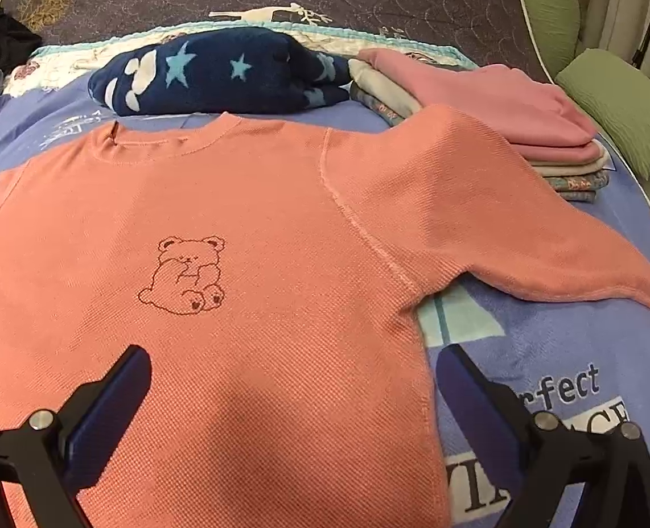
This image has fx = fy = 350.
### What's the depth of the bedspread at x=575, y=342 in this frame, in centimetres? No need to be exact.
18

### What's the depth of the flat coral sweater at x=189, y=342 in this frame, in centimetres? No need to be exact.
16

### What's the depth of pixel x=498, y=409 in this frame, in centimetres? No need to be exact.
8

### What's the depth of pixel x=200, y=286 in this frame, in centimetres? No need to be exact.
18

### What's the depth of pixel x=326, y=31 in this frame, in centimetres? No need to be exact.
69

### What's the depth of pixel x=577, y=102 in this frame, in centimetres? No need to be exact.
83

